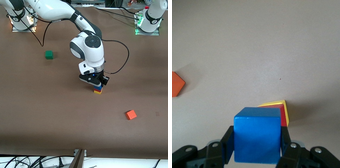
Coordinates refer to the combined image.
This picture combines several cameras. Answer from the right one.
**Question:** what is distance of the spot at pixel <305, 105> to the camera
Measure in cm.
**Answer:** about 27.7 cm

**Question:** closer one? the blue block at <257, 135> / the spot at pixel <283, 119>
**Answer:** the blue block at <257, 135>

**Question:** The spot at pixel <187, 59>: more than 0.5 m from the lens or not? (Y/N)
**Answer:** N

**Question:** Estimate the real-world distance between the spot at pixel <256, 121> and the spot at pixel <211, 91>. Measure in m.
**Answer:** about 0.241 m

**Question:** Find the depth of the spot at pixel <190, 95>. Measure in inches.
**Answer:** about 14.6 in

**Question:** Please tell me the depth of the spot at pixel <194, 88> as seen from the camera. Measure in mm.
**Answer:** about 366 mm

